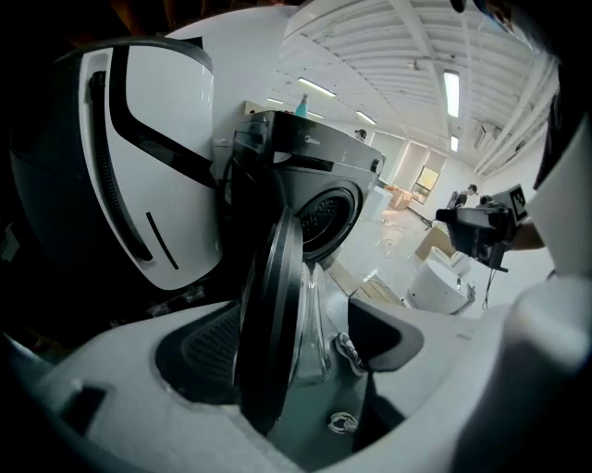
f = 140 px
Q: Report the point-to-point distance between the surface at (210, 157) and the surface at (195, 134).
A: Roughly 97 millimeters.
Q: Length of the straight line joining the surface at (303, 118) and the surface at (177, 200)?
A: Roughly 409 millimeters.
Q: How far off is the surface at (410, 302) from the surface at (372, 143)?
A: Roughly 6605 millimeters.
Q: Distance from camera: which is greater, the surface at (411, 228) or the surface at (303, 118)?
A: The surface at (411, 228).
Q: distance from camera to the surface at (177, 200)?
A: Roughly 327 millimeters.
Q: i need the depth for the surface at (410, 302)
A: Roughly 1255 millimeters.
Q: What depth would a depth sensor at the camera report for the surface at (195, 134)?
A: Roughly 291 millimeters.
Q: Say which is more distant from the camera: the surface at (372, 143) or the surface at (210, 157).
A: The surface at (372, 143).
